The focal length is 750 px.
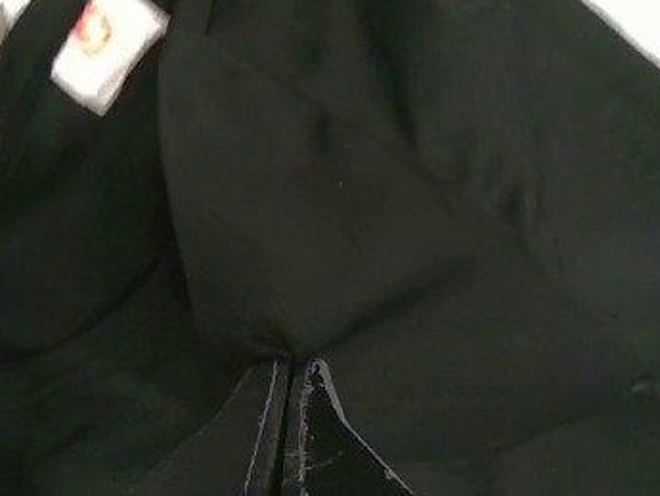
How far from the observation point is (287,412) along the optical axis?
111 millimetres

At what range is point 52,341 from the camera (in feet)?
0.69

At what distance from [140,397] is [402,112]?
0.12 m

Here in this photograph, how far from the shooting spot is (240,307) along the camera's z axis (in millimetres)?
209

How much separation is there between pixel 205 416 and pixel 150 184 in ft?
0.23

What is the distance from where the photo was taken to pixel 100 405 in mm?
218

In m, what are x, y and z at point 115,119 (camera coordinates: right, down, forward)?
(-0.060, -0.036, 0.208)

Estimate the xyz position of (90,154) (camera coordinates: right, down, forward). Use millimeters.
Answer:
(-66, -26, 207)

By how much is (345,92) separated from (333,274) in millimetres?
56

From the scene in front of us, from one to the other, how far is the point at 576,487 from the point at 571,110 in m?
0.14

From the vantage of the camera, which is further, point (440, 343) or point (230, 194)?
point (440, 343)

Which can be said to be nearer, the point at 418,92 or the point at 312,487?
the point at 312,487

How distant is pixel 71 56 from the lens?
0.663 feet

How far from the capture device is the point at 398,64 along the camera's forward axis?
0.23 m

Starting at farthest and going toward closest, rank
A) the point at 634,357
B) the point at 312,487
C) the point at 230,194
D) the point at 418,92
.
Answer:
the point at 634,357 > the point at 418,92 > the point at 230,194 > the point at 312,487

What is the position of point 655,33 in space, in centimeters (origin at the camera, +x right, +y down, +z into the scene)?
(12.0, -7.9, 27.3)

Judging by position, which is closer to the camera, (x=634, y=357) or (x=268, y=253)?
(x=268, y=253)

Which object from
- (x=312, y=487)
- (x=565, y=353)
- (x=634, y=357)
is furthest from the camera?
(x=634, y=357)

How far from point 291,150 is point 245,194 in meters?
0.02

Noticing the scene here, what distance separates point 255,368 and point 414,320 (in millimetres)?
104

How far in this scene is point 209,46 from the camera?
0.699ft

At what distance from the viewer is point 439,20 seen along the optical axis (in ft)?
0.74

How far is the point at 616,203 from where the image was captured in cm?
27.0
